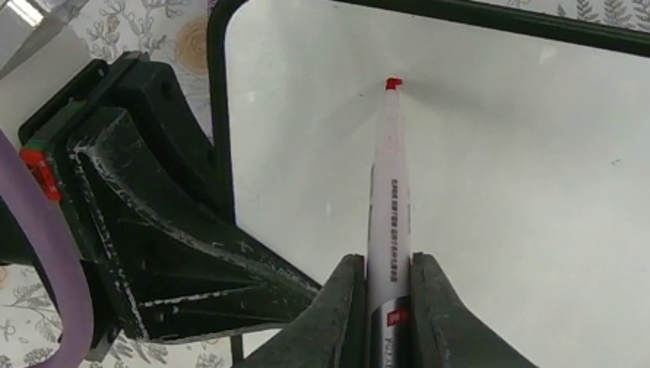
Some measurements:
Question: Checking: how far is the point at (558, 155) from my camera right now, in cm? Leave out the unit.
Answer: 18.8

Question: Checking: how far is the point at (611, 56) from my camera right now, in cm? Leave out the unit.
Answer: 16.5

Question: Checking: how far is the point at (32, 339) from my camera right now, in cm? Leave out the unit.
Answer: 41.7

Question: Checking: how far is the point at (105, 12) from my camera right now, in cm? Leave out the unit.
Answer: 43.9

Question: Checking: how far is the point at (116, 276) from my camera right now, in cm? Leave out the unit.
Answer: 23.1

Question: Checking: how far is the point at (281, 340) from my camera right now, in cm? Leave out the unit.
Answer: 9.4

